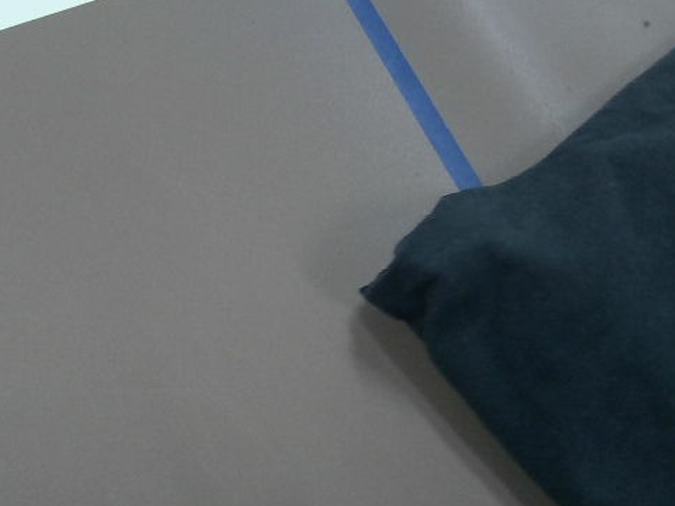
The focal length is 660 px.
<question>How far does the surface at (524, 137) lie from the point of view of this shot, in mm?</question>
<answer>283 mm</answer>
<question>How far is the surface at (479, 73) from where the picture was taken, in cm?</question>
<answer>29.6 cm</answer>
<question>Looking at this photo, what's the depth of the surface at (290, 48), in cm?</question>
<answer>30.2 cm</answer>
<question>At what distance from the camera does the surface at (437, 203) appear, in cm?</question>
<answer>26.4 cm</answer>
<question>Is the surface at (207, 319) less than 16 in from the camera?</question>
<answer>yes</answer>
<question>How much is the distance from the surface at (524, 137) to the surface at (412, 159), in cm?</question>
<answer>5.1 cm</answer>
